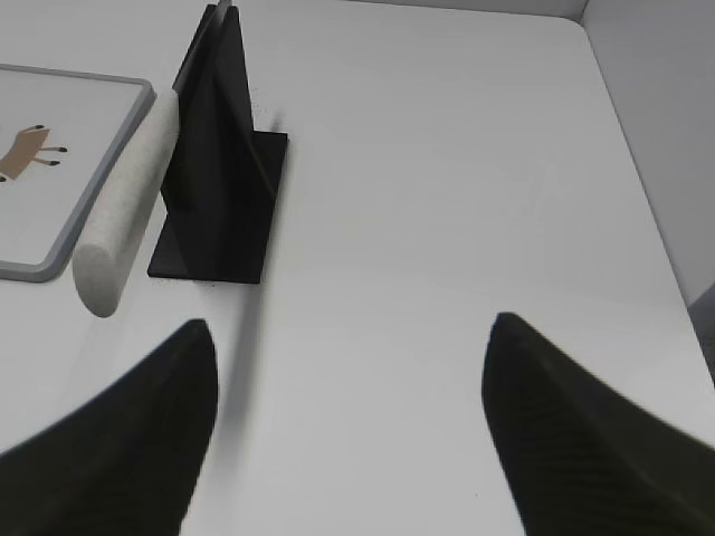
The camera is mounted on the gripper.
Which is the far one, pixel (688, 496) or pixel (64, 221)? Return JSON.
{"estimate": "pixel (64, 221)"}
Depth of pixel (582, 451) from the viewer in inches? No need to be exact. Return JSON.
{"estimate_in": 3}
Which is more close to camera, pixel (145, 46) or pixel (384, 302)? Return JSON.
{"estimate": "pixel (384, 302)"}
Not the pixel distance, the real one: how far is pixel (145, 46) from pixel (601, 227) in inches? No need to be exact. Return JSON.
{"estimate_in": 18}
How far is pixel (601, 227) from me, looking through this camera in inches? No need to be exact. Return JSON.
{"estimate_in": 17}
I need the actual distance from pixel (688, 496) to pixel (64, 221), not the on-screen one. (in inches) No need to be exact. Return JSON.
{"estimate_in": 17}
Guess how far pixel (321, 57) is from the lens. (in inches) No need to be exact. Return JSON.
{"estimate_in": 22}
